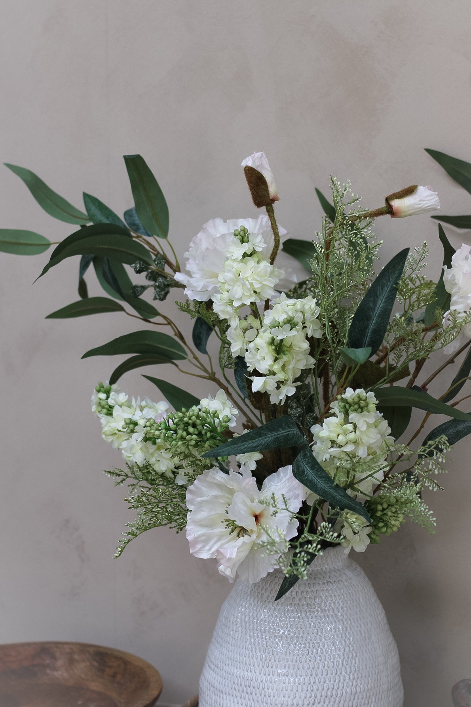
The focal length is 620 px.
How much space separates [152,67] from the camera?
107 centimetres

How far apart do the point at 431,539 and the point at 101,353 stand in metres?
0.55

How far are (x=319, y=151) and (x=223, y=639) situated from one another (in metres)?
0.72

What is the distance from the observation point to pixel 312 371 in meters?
0.73

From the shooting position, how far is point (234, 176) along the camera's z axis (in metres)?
1.04

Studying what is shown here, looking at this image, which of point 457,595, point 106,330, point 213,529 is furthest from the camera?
point 106,330

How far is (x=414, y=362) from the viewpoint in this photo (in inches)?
36.3

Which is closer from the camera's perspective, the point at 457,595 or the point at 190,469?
the point at 190,469

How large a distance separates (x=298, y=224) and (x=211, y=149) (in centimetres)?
20

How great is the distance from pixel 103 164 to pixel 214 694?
0.86m

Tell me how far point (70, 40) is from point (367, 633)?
108 cm

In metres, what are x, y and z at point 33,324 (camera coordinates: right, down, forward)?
(-0.38, -0.06, 1.19)

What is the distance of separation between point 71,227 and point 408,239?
0.60 meters

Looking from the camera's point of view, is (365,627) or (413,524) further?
(413,524)

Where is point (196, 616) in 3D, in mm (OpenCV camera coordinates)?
(-67, 448, 1074)

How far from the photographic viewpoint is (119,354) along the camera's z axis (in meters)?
0.93

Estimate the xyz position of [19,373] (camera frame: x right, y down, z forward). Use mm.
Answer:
(-412, 38, 1194)

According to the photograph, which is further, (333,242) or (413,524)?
(413,524)

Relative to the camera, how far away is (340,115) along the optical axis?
3.19 ft

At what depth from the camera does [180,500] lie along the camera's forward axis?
80 centimetres

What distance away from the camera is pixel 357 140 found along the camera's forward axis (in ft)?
3.17

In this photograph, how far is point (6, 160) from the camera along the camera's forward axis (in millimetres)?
1190

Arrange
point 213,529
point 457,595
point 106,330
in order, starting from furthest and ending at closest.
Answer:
1. point 106,330
2. point 457,595
3. point 213,529
